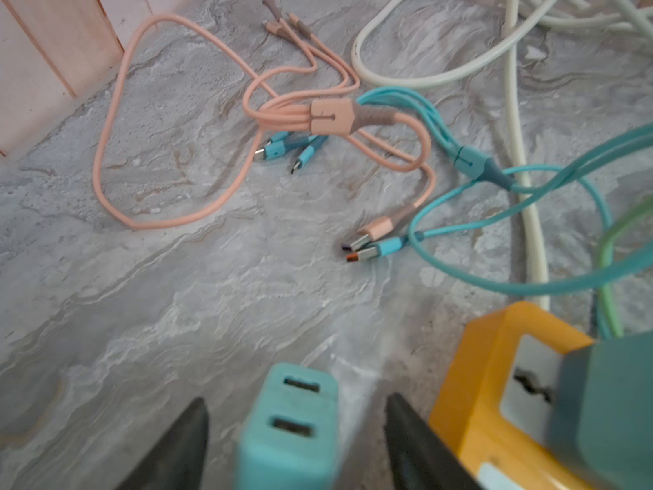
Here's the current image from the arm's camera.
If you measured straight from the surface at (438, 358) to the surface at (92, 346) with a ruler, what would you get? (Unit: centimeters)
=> 16.4cm
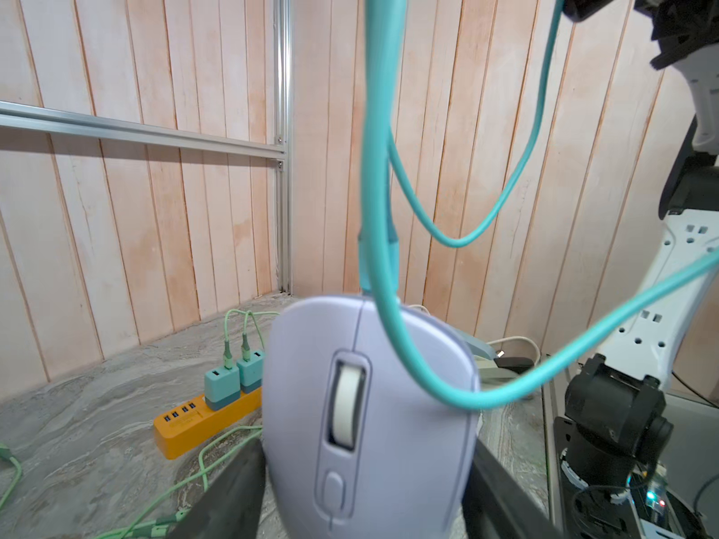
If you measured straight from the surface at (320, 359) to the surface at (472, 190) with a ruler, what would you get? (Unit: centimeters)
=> 66.2cm
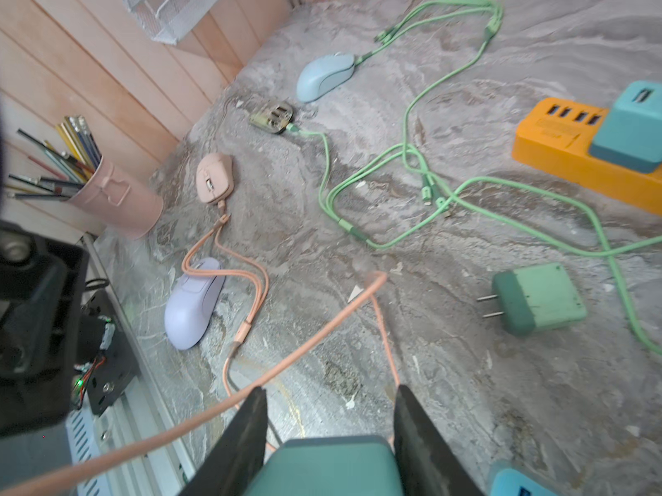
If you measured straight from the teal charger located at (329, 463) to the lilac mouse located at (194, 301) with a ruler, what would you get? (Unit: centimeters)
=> 30.8cm
